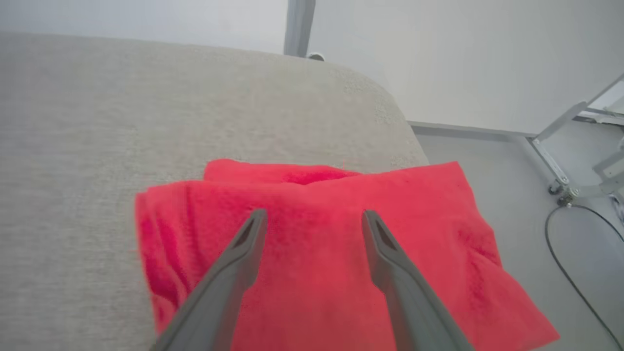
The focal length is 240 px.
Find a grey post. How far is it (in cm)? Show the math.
Position in the image: (298, 25)
Opposite edges: (286, 26), (311, 29)
Span in the image = sqrt((311 - 286)^2 + (29 - 26)^2) = 25 px
Physical span ≈ 4.6 cm
Depth = focal length * physical span / span in the image = 240 * 4.6 / 25 = 44.2 cm
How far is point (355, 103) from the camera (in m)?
0.286
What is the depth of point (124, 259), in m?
0.133
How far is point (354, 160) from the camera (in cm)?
22.1
